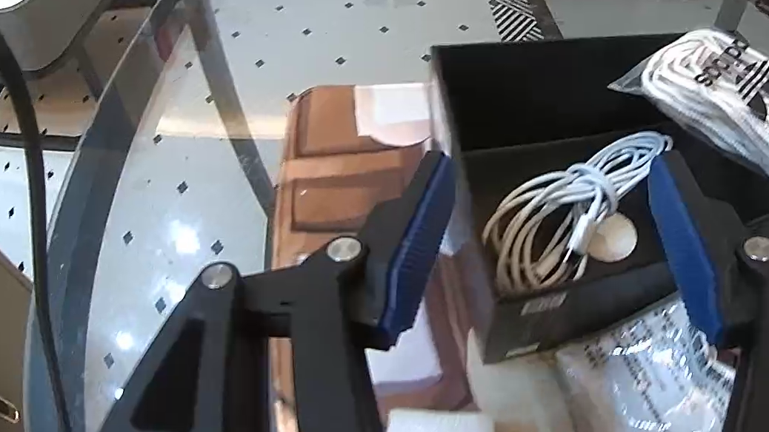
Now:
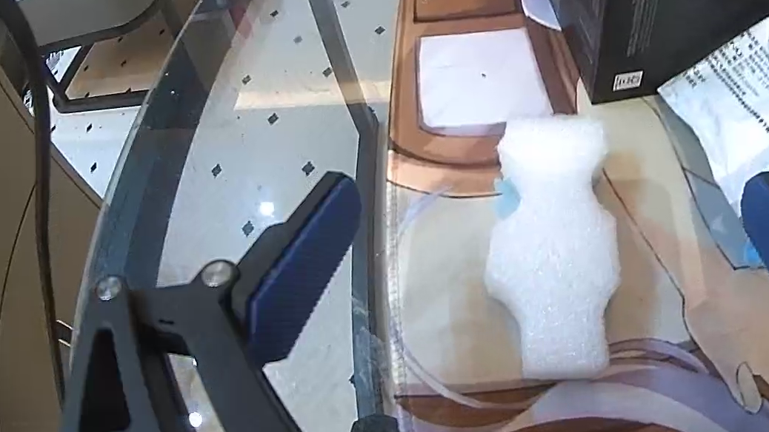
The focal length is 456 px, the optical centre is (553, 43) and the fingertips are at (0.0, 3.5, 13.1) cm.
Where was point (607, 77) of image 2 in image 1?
[499, 350]
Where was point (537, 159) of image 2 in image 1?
out of view
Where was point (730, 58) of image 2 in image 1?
[639, 338]
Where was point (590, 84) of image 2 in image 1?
[481, 345]
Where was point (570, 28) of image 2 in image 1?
[463, 258]
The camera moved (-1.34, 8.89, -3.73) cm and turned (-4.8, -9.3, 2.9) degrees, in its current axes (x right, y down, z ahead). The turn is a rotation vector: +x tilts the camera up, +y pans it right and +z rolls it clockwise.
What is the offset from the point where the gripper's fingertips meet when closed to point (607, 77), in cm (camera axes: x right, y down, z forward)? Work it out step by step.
Same point in image 1: (499, 350)
Lens distortion: too large to triangulate
Depth ≈ 18.6 cm
Right of the camera = (x − centre x) × depth / focal length = (607 − 553) × 18.6 / 456 = 2.2 cm
Down from the camera = (y − centre y) × depth / focal length = (77 − 43) × 18.6 / 456 = 1.4 cm
From the fingertips = (right, down, depth) − fingertips = (2.2, 1.4, 18.6) − (0.0, 3.5, 13.1) = (2.2, -2.1, 5.5) cm
Between the fingers? no
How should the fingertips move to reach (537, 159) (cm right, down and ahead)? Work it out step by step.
Same point in image 1: out of view, so can't triangulate
Depth ≈ 14.8 cm
Right of the camera = (x − centre x) × depth / focal length = (537 − 553) × 14.8 / 456 = -0.5 cm
Down from the camera = (y − centre y) × depth / focal length = (159 − 43) × 14.8 / 456 = 3.8 cm
From the fingertips = (right, down, depth) − fingertips = (-0.5, 3.8, 14.8) − (0.0, 3.5, 13.1) = (-0.5, 0.3, 1.7) cm
Between the fingers? no
